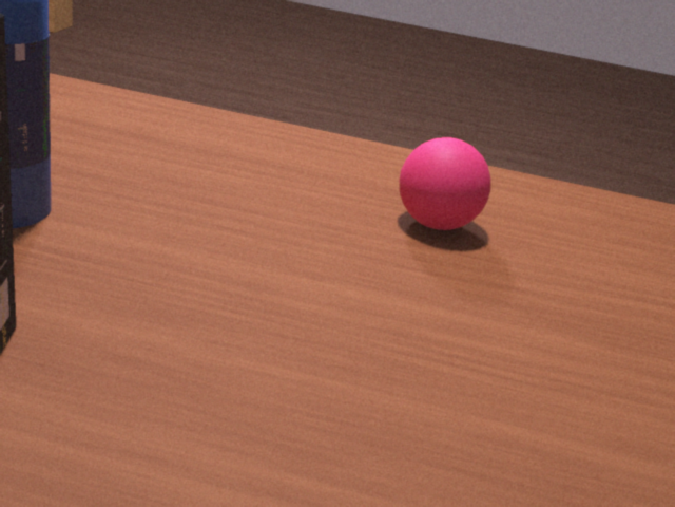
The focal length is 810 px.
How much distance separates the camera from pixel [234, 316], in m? 0.452 metres.
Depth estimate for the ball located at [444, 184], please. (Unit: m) 0.555 metres.
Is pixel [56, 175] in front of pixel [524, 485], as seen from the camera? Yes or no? No.
